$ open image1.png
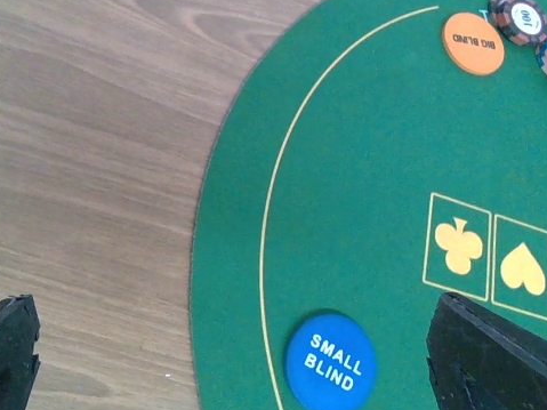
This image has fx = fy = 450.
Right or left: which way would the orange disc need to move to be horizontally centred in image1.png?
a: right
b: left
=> b
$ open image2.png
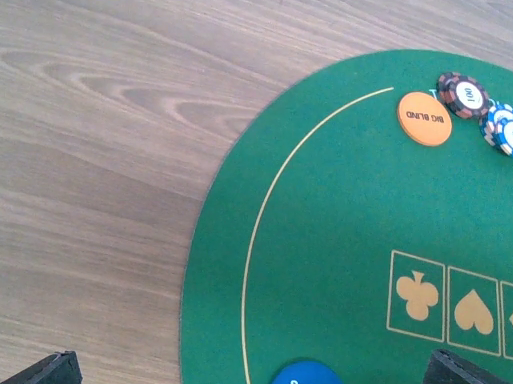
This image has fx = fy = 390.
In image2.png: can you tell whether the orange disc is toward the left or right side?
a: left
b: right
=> b
